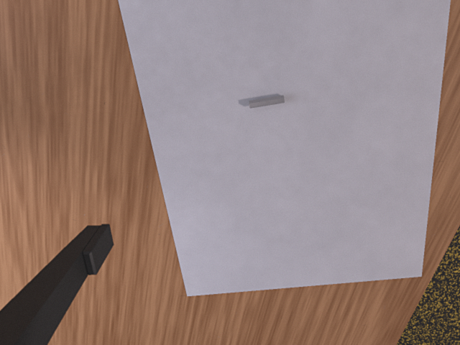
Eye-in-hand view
(1) Check the distance from my fingertips to the point at (x=185, y=218). Tell me briefly.
Solution: 0.312 metres.
(2) In gripper-forward terms, how far away is the driver bit at (x=267, y=101) from the tips? Tell me briefly.
Solution: That'd be 0.251 metres.
(3) How far would my fingertips travel in a straight line to get to the point at (x=185, y=71)? Tell me briefly.
Solution: Looks like 0.265 metres.
(4) Along the approach axis only, how far from the fingertips to the point at (x=210, y=280)? Tell me briefly.
Solution: Around 0.264 metres to go.
(5) What's the left-right separation from the fingertips to the point at (x=210, y=280)? Tell me briefly.
Solution: For the point at (x=210, y=280): 0.059 metres to the left.
(6) How big a vertical shift, in the gripper's own frame, aims the gripper at the point at (x=210, y=280)? Tell me briefly.
Solution: I'd say 0.233 metres down.
(7) Does the extended centerline of the gripper come within 0.01 metres of the driver bit at (x=267, y=101)?
Solution: no
